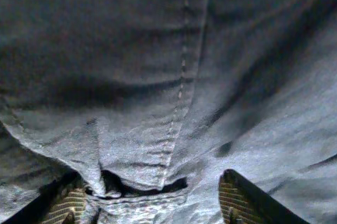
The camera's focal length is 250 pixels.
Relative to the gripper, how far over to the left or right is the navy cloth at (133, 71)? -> 0.004 meters to the left.
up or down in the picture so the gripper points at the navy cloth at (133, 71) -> Up.
